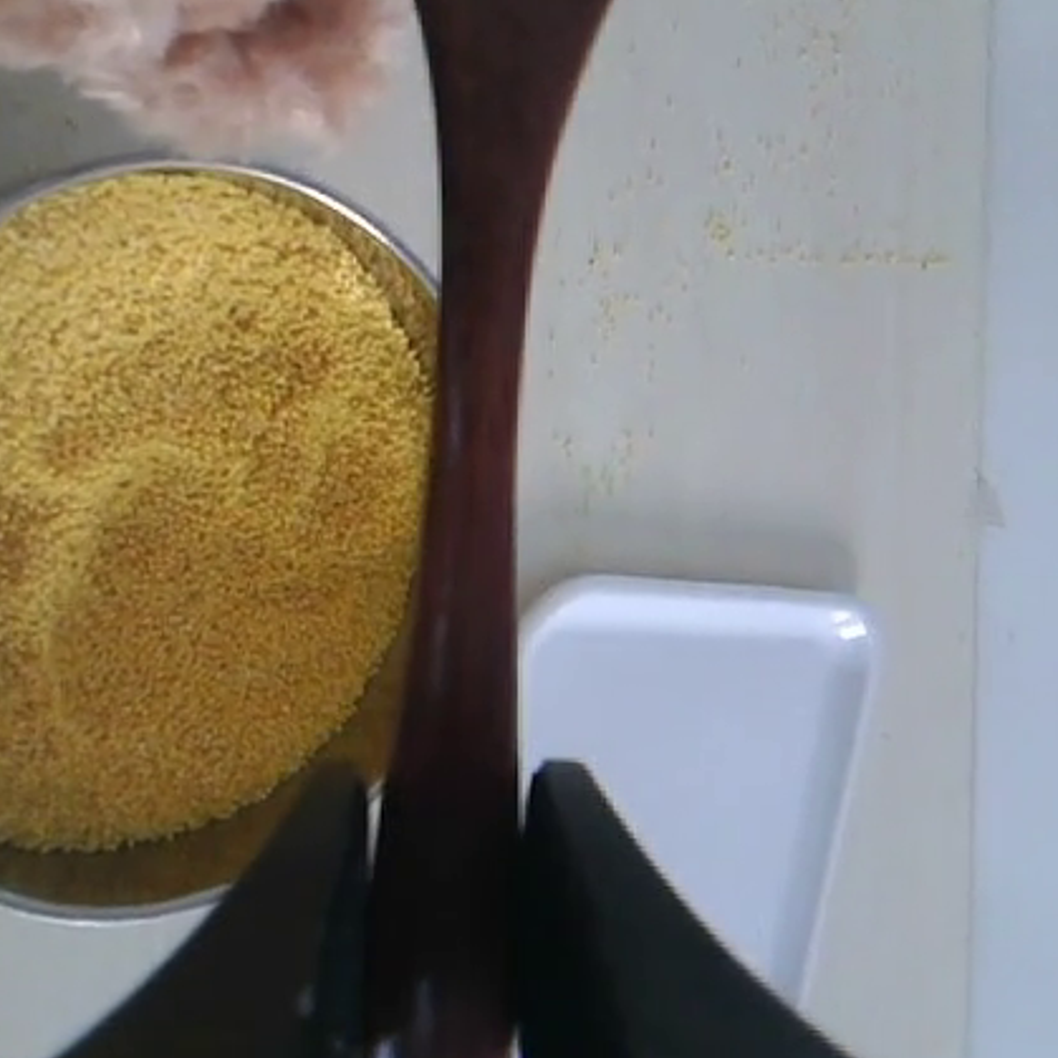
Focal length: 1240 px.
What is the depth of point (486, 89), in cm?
10.9
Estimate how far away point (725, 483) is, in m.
0.426
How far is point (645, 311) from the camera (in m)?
0.384
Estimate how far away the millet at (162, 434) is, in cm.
23.0
